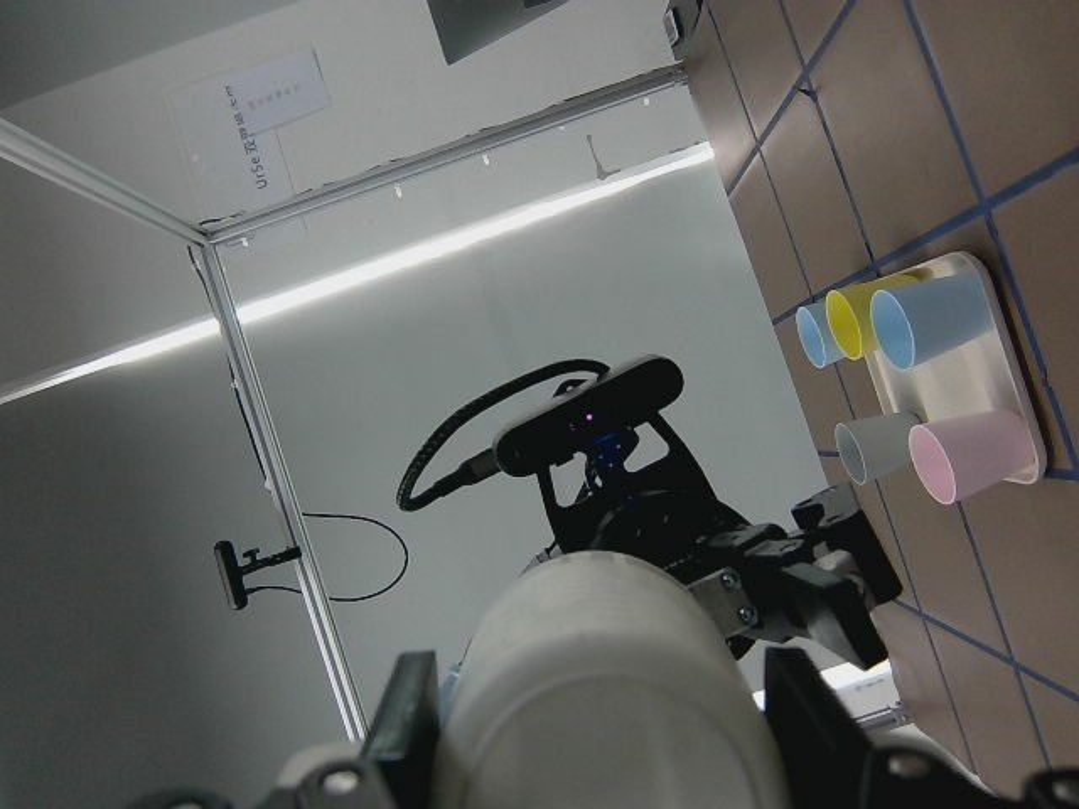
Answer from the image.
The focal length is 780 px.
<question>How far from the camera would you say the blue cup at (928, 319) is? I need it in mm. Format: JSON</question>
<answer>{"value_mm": 674}</answer>
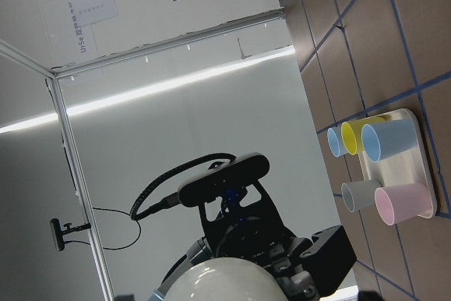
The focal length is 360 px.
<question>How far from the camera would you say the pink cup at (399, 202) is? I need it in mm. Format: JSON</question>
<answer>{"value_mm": 682}</answer>
